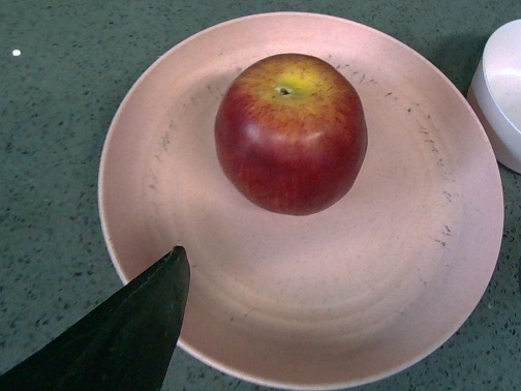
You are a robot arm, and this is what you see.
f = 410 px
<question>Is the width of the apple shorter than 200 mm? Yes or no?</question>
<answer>Yes.</answer>
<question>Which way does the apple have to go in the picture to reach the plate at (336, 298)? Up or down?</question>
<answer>Down.</answer>
